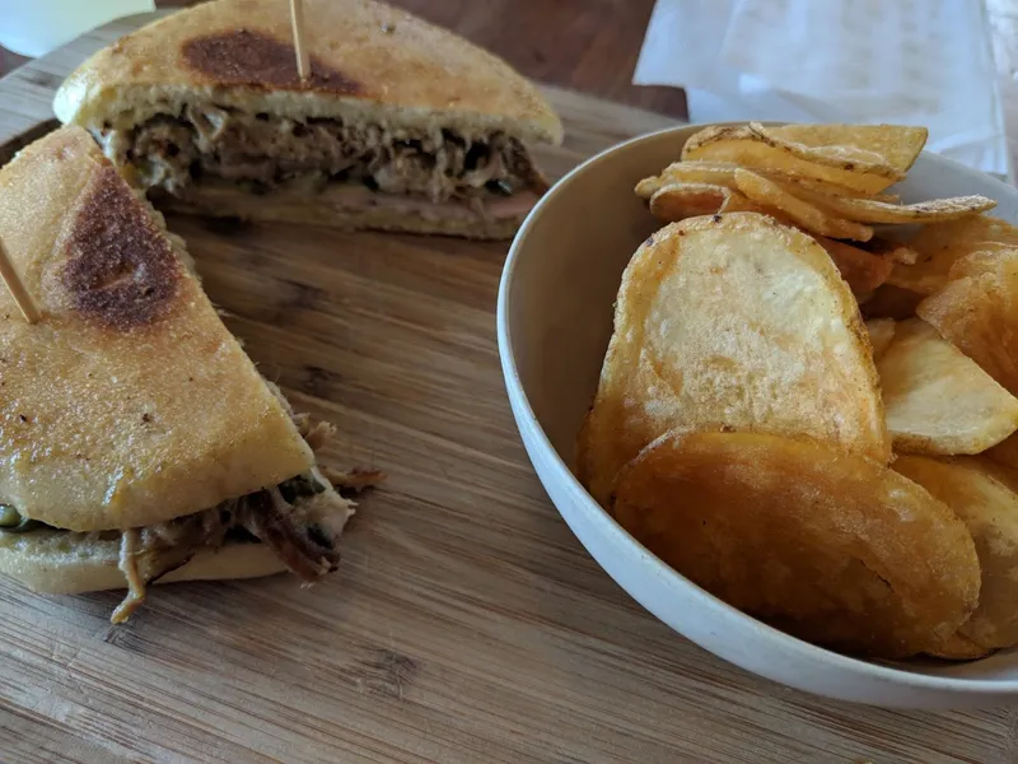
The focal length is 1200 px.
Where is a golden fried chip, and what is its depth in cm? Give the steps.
Location: (803, 537)
Endpoints: (620, 474), (976, 599)
Size in pixels = sqrt((976 - 620)^2 + (599 - 474)^2) = 377 px
Real size ≈ 6.2 cm
Depth = focal length * real size / size in pixels = 1200 * 6.2 / 377 = 19.7 cm
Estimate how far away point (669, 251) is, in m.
0.217
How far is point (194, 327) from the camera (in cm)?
24.8
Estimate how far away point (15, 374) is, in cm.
23.2
